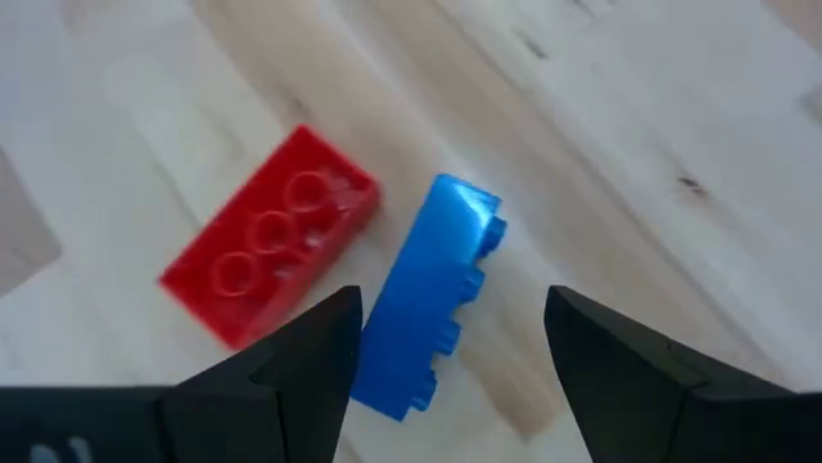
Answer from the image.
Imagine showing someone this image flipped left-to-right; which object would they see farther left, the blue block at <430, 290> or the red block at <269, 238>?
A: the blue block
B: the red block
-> A
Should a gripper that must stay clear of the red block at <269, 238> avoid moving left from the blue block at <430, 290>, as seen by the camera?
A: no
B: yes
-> B
